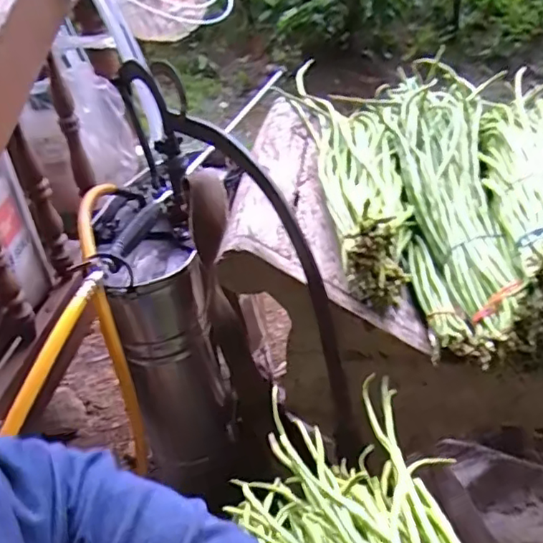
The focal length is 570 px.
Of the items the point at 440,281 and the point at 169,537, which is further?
the point at 440,281

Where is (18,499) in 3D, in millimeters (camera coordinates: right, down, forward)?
(-126, 114, 283)

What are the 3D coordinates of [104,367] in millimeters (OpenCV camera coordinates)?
(-333, 192, 1127)

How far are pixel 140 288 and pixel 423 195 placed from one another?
1.259 ft

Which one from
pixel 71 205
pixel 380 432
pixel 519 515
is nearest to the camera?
pixel 380 432

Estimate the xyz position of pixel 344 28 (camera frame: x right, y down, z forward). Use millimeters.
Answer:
(327, -1095, 2552)

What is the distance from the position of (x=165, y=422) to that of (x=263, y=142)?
21.40 inches

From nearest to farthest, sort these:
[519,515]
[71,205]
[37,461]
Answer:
1. [37,461]
2. [519,515]
3. [71,205]

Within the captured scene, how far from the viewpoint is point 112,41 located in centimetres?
83.7

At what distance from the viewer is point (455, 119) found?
84.0cm

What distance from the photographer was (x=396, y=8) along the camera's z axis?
8.088ft

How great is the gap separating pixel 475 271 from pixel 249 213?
25.3 centimetres

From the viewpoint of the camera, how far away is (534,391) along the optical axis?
61.5 centimetres

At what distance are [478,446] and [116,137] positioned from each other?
2.512 feet

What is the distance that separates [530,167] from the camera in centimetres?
64.6

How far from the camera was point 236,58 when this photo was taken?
256.9 centimetres

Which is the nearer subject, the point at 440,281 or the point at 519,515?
the point at 440,281

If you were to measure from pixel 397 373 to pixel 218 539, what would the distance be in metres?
0.343

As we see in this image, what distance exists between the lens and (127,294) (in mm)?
623

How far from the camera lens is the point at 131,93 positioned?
748 millimetres

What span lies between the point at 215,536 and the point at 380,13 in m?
2.520

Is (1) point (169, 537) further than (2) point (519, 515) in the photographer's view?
No

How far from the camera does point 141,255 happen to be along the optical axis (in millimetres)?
725
